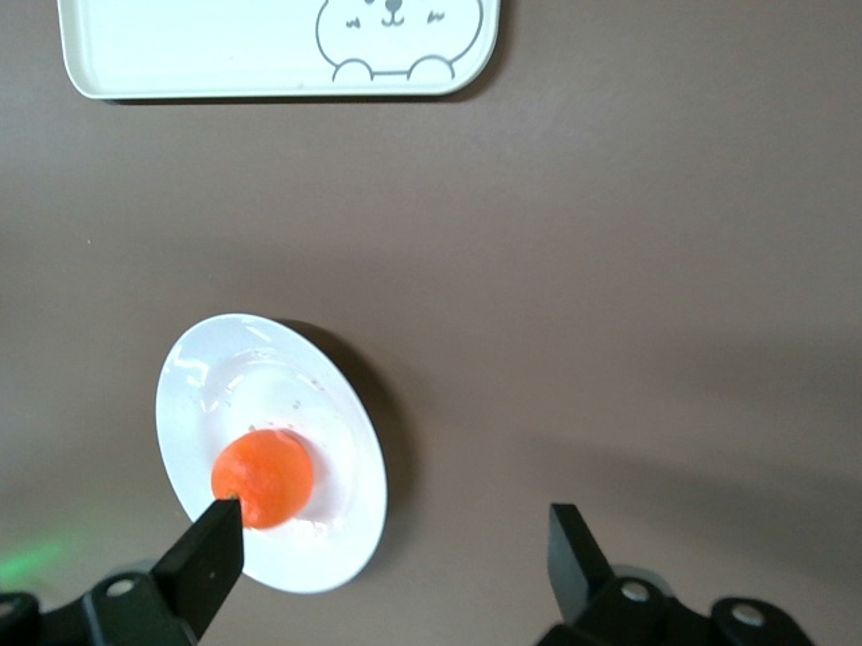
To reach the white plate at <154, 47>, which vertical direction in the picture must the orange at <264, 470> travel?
Up.
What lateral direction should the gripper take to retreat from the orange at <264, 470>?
Right.
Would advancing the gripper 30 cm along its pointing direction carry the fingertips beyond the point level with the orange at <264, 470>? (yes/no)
Yes.
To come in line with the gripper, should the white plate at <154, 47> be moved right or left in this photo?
Right.
